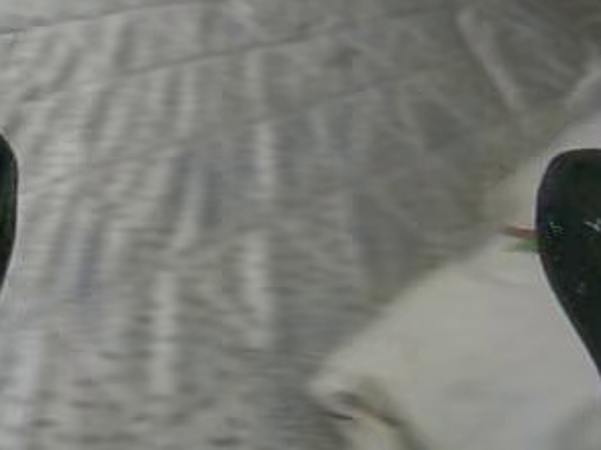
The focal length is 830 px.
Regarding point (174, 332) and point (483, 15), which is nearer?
point (174, 332)

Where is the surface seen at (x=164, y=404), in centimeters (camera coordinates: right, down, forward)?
(-7.6, 9.9, 46.8)

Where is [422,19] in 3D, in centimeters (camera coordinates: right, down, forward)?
(14.1, -23.6, 93.9)

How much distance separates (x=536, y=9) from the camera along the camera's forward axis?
3.476 feet

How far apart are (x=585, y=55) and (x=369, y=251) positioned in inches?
20.65

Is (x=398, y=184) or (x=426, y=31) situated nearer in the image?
(x=398, y=184)

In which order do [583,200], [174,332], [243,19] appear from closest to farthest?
[583,200]
[174,332]
[243,19]

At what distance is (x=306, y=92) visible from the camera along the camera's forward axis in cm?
75.2

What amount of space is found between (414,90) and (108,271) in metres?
0.408

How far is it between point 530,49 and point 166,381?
66.0 cm

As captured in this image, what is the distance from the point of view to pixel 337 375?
47.8 centimetres

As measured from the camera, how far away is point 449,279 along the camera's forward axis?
0.475m

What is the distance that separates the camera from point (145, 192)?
58.7cm

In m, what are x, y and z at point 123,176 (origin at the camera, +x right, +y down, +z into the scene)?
(-0.129, -0.035, 0.592)

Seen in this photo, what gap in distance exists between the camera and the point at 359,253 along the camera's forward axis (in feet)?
2.008

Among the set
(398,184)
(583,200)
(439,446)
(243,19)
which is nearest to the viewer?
(583,200)

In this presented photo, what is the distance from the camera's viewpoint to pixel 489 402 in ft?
1.382

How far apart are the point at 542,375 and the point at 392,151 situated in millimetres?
337

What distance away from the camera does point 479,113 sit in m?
0.820

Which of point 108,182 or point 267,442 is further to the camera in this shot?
point 108,182

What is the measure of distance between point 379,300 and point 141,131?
0.733ft

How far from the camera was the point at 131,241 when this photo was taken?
0.548m

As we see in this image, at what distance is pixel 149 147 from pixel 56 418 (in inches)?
9.66
